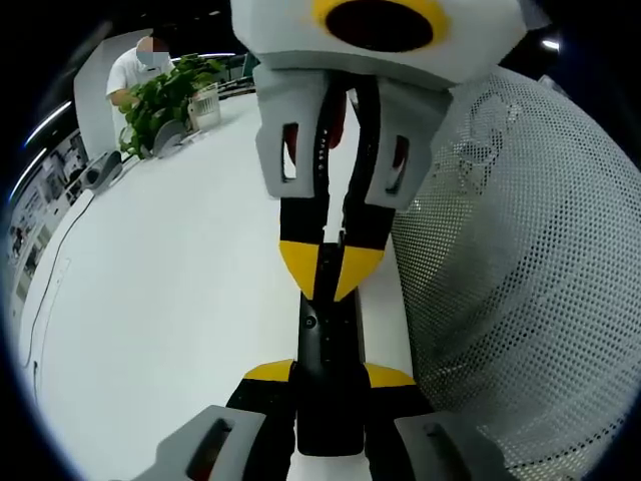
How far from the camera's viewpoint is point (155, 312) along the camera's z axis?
13.7cm

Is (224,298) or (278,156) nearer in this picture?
(278,156)

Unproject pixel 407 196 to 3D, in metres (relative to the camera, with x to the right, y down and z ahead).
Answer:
(0.036, -0.029, 0.093)

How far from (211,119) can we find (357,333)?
2.201 ft

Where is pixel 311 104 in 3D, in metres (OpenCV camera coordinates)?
(-0.008, -0.062, 0.069)

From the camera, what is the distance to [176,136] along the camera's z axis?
0.366 metres

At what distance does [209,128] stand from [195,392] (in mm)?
660

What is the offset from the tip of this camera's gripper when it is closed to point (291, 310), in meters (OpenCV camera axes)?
(-0.026, -0.012, 0.026)

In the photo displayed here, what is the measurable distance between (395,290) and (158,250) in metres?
0.250

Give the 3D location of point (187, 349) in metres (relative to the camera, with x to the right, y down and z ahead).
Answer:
(-0.109, 0.069, 0.123)

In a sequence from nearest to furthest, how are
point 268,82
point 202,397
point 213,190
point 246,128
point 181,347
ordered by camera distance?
1. point 268,82
2. point 202,397
3. point 181,347
4. point 213,190
5. point 246,128

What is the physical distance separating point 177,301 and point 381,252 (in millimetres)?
170

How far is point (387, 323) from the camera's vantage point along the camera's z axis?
0.478 ft

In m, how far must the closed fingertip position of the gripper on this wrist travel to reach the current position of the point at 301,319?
0.024

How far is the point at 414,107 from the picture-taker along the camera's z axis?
0.217 ft

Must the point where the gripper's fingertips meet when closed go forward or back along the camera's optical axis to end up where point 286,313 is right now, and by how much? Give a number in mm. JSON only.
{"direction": "forward", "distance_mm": 24}

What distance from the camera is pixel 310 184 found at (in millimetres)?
91

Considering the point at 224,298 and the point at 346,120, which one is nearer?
the point at 224,298

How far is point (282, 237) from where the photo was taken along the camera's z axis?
106 mm

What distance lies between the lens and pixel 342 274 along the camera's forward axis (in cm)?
11.9

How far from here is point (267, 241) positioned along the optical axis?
0.192 meters

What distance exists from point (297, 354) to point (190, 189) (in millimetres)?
281

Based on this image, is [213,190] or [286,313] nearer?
[286,313]

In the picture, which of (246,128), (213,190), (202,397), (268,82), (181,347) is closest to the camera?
(268,82)

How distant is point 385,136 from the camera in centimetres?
7.6

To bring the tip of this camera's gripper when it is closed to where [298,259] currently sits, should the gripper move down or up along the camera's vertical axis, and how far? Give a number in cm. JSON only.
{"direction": "up", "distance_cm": 5.0}

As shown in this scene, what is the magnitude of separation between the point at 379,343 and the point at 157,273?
8.55 inches
